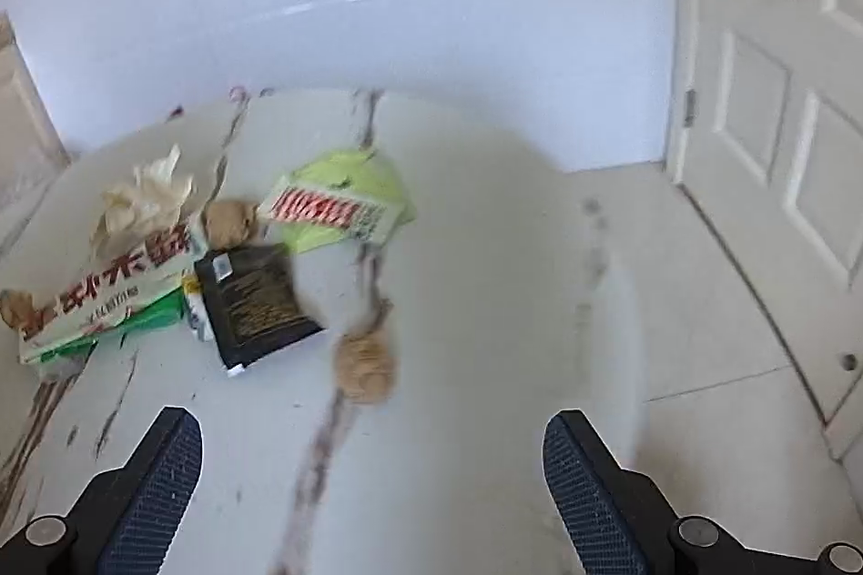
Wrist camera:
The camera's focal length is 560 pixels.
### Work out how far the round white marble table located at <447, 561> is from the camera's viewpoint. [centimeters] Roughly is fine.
16 centimeters.

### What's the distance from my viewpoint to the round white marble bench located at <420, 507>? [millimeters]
178 millimeters.

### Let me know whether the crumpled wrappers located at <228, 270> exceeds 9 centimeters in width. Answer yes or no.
No.

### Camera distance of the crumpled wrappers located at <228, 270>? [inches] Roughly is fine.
11 inches.

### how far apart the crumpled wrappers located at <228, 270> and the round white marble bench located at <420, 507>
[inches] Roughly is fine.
6 inches.

